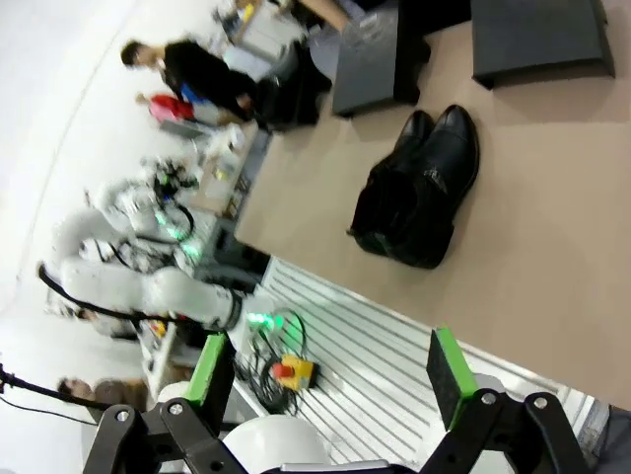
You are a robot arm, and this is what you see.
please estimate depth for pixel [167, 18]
It's about 4.026 m away.
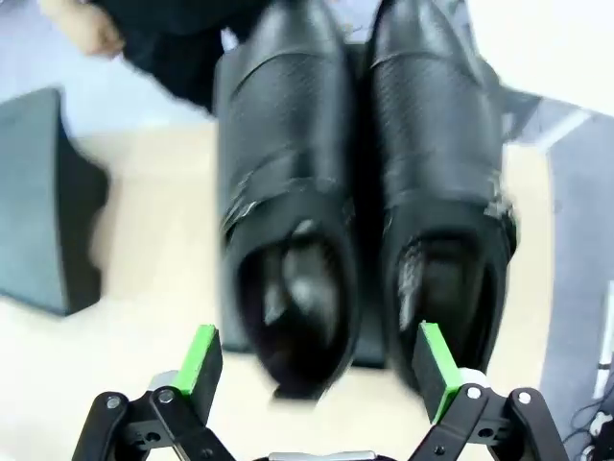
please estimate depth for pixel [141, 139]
It's about 0.370 m away.
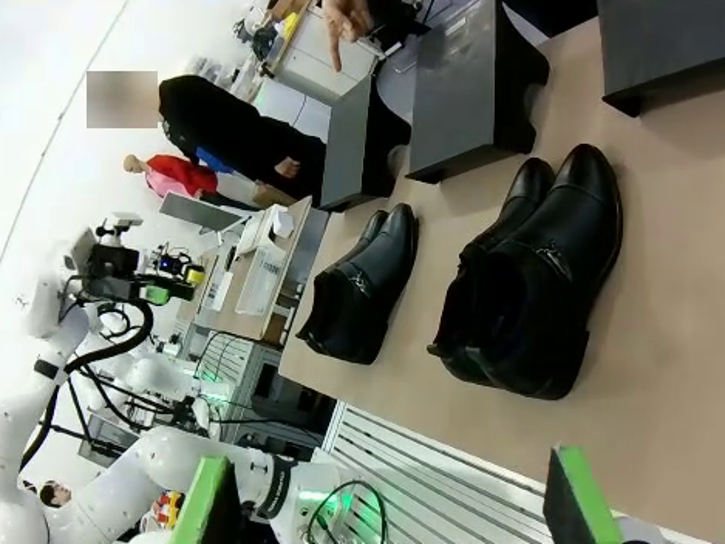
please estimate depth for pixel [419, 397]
It's about 0.709 m away.
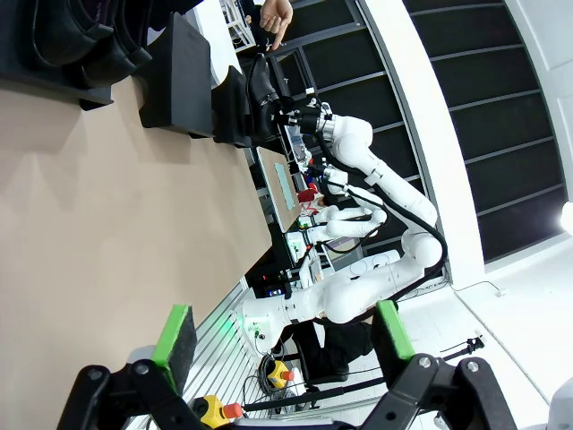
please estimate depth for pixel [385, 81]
It's about 4.336 m away.
